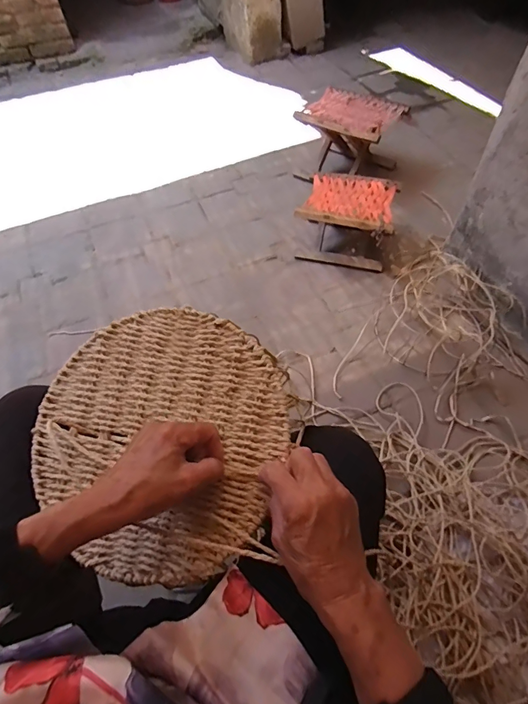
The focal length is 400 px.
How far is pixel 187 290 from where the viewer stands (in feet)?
4.190

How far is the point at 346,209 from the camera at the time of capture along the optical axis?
1176mm

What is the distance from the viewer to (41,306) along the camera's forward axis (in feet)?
4.128

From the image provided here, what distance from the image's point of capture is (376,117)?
1.392 m

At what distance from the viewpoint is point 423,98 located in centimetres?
200.3

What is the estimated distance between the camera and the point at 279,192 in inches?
57.44

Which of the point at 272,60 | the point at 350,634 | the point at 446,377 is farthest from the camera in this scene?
the point at 272,60

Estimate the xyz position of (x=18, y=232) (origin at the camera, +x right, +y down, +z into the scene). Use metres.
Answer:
(-0.906, -0.440, 1.464)

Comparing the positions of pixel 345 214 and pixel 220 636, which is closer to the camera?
pixel 220 636

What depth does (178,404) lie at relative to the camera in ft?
1.429

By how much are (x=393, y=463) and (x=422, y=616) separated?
0.293m

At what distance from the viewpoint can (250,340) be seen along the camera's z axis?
0.445m

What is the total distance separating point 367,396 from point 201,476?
0.758 m

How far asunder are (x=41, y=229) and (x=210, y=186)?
653 mm

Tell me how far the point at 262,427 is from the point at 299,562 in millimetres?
136

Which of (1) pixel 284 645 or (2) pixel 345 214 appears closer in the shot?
(1) pixel 284 645

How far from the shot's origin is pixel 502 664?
0.695 m

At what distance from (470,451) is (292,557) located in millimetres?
777

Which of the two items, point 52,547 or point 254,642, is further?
point 254,642

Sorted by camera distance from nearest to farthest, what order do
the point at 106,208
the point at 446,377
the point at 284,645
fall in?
the point at 284,645
the point at 446,377
the point at 106,208

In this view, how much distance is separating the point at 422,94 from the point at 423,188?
2.589 feet

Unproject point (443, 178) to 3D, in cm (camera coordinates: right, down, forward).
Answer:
(73.2, -70.8, 161.9)

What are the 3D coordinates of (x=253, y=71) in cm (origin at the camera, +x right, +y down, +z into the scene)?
(-5.8, -159.6, 225.7)
